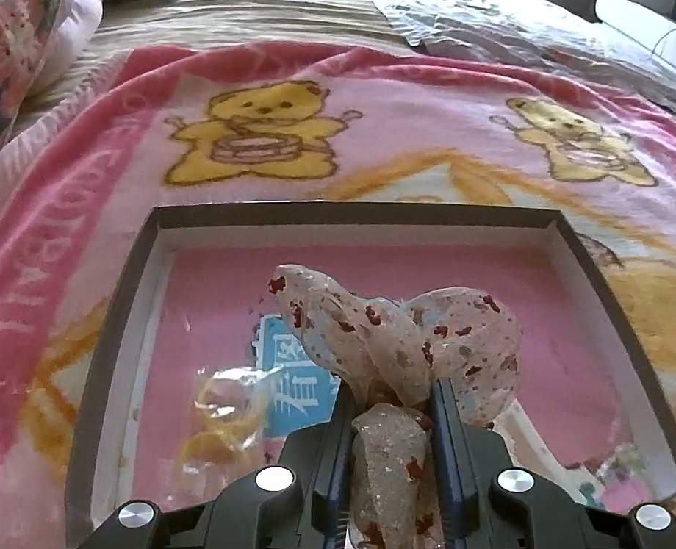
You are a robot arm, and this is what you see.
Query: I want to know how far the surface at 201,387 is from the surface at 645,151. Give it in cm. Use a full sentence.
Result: The actual distance between the surface at 201,387 and the surface at 645,151 is close to 60.6 cm.
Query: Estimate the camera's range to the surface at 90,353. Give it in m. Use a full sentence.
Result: The surface at 90,353 lies at roughly 0.258 m from the camera.
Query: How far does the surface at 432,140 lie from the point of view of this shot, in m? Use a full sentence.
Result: Seen from the camera, the surface at 432,140 lies at a depth of 0.452 m.
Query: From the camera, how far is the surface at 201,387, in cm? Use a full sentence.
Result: In this image, the depth of the surface at 201,387 is roughly 24.3 cm.
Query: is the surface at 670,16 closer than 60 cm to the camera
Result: no
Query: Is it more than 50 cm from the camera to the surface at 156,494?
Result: no
